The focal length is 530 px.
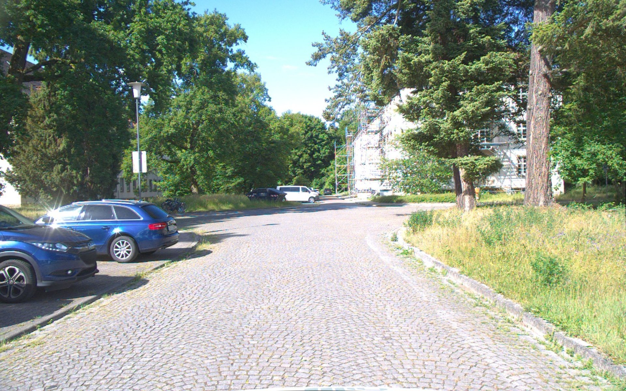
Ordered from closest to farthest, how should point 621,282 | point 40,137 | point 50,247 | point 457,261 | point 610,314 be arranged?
1. point 610,314
2. point 621,282
3. point 50,247
4. point 457,261
5. point 40,137

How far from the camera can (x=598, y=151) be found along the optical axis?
17780mm

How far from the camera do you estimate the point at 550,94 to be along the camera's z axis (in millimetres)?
22487

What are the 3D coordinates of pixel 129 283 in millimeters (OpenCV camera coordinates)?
(-3594, 1671, 10056)

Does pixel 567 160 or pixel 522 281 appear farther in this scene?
pixel 567 160

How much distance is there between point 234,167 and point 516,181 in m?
39.9

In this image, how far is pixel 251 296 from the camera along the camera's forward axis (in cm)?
805

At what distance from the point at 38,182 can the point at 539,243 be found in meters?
45.2

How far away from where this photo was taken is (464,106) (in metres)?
19.5

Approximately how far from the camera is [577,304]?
6.11m

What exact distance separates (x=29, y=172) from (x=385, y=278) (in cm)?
4331

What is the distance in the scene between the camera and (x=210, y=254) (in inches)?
575

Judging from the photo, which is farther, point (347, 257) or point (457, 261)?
point (347, 257)

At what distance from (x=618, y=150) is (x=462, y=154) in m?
5.35

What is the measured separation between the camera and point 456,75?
19.1m

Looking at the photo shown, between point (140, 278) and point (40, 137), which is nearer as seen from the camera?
point (140, 278)

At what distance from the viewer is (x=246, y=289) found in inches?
342

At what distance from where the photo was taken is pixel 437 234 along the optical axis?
14.0m

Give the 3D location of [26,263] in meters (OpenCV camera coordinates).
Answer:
(-4.44, 1.03, 8.02)

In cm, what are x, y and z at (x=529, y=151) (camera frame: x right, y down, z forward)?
(802, -147, 1994)

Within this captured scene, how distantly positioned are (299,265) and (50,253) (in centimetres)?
482

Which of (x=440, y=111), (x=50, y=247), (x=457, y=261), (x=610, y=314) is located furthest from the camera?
(x=440, y=111)

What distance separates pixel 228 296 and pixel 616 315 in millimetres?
5203
